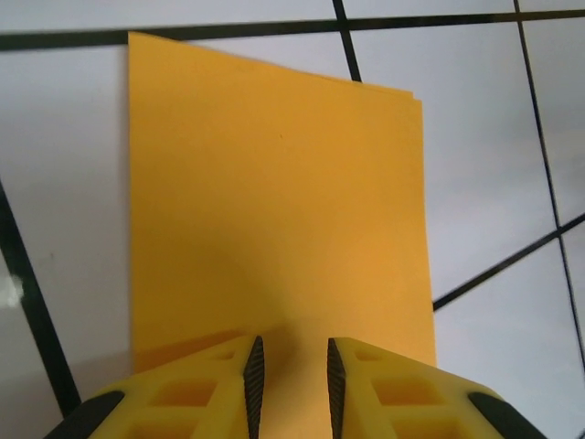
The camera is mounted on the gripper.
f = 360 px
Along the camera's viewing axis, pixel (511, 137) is 15.4 cm out.
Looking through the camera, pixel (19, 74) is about 7.5 cm away.
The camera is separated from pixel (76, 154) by 7.9 cm.
